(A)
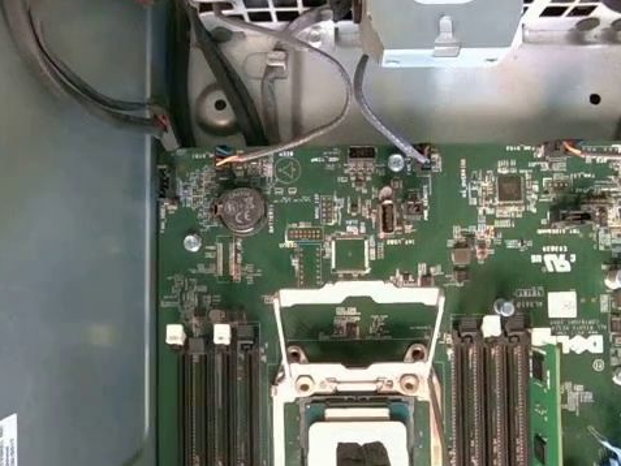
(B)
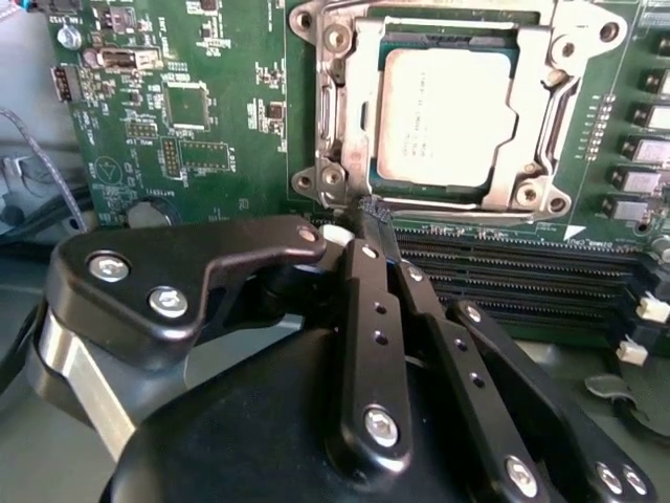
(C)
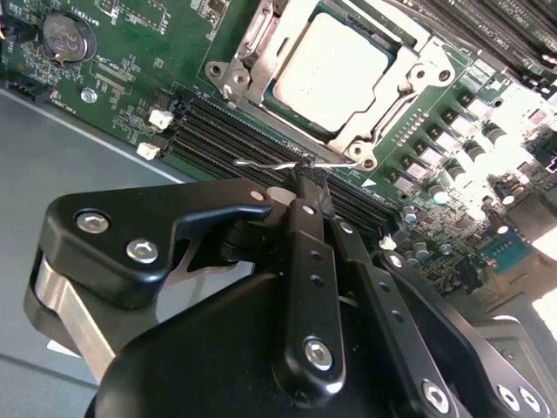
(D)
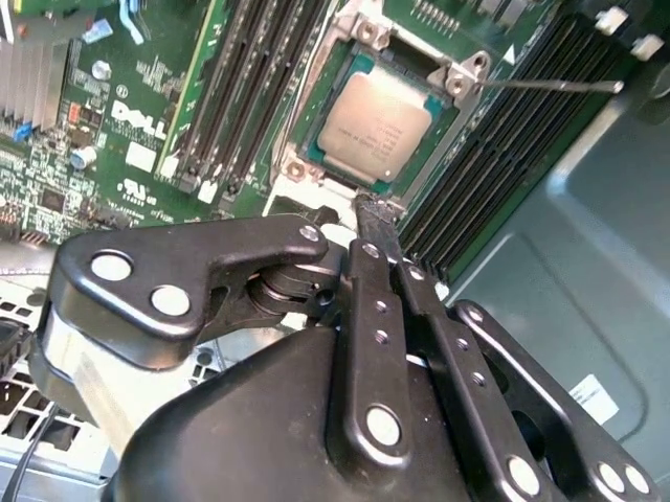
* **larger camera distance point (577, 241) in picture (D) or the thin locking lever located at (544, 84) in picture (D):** point (577, 241) in picture (D)
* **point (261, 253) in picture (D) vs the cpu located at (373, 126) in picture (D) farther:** the cpu located at (373, 126) in picture (D)
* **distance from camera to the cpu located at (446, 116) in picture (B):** 13.4 cm
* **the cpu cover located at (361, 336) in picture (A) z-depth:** 23.2 cm
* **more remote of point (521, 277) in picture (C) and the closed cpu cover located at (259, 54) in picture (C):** point (521, 277) in picture (C)
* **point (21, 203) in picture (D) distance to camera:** 21.9 cm
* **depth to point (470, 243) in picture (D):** 22.8 cm
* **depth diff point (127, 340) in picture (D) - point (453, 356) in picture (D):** -2.4 cm
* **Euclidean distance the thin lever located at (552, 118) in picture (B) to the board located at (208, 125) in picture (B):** 12.0 cm
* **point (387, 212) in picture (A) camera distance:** 22.3 cm
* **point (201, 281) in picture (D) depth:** 7.7 cm
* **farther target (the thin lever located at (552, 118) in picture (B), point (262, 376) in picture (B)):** the thin lever located at (552, 118) in picture (B)
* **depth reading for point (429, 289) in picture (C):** 11.0 cm
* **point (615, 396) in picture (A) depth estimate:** 22.3 cm
